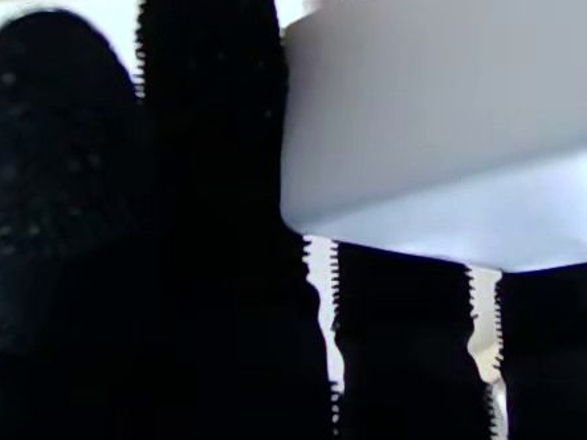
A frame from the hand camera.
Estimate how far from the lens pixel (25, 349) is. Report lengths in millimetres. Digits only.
89

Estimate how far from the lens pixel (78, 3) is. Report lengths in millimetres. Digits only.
619

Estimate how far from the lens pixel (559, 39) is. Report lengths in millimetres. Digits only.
75

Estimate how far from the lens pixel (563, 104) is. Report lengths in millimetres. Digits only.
75

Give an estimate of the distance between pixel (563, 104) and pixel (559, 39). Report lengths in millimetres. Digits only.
7

